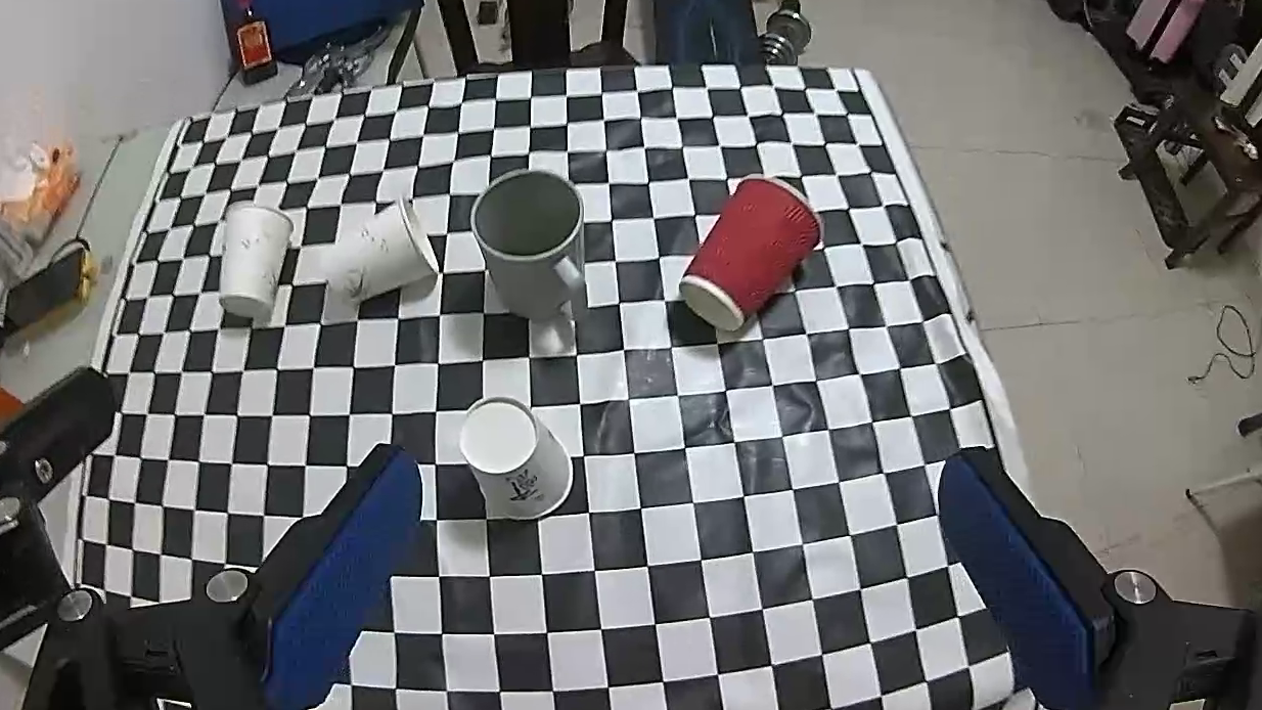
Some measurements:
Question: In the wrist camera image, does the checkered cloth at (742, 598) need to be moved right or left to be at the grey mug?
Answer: left

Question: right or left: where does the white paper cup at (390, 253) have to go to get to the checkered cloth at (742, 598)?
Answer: right

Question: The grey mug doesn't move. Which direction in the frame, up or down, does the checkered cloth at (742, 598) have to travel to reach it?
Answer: up

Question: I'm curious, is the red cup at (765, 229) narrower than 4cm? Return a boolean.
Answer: false

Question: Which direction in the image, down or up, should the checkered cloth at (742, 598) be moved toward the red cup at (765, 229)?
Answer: up

